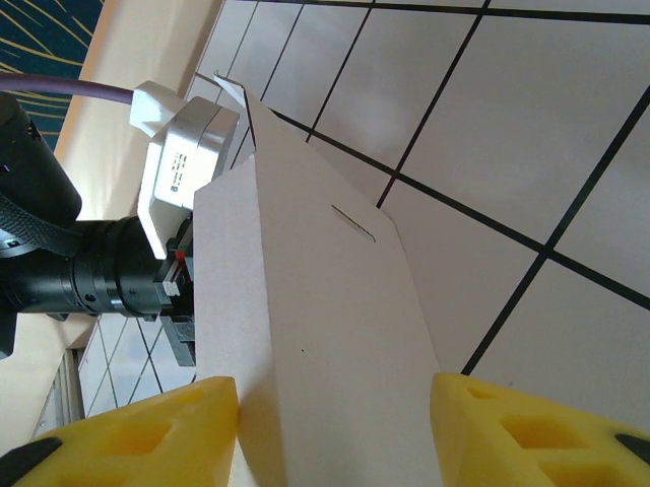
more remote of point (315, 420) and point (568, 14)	point (568, 14)
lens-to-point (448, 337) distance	19.8 cm
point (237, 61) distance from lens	44.2 cm
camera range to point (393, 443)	11.4 cm
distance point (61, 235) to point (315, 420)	18.9 cm
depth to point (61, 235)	21.2 cm
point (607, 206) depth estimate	15.9 cm
